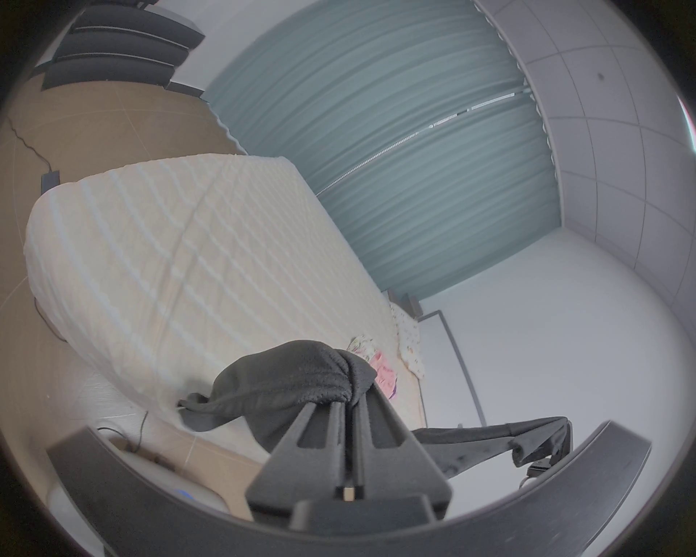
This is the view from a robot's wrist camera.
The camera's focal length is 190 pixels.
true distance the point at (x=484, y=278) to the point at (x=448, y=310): 0.61 m
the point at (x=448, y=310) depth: 1.90 m
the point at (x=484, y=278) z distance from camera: 1.91 m
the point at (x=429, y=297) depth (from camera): 2.22 m
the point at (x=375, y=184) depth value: 1.61 m
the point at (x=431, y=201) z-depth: 1.65 m
